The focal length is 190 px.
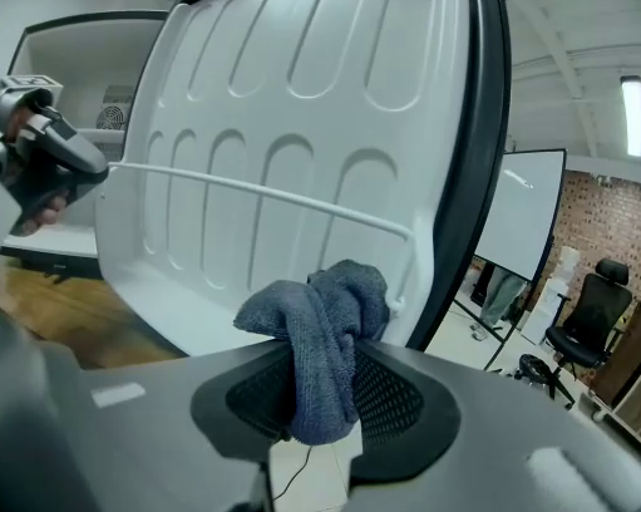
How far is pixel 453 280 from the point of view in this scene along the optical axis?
0.364ft

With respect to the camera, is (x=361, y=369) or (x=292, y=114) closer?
(x=361, y=369)

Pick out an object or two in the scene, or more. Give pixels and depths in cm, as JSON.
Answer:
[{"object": "thin white rail", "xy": [262, 191], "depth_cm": 14.3}, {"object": "cloth", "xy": [320, 313], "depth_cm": 9.9}]

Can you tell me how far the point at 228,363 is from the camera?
0.07m

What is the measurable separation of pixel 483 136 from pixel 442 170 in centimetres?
3.9

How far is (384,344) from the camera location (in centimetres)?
9.5

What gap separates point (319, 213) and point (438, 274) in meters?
0.09

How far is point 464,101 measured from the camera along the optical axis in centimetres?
7.7

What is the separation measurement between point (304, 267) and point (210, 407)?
4.48 inches

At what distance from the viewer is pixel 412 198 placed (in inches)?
4.49

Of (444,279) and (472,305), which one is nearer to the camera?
(444,279)

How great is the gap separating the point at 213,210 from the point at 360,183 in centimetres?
13.2

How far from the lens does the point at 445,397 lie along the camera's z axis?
1.86 inches

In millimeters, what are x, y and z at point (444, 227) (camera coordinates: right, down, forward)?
(77, -17, 103)

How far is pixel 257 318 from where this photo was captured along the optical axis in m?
0.10

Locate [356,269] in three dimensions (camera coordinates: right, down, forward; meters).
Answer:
(0.022, 0.008, 0.113)

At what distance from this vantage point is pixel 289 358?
8.8 centimetres

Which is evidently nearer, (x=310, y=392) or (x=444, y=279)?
(x=310, y=392)
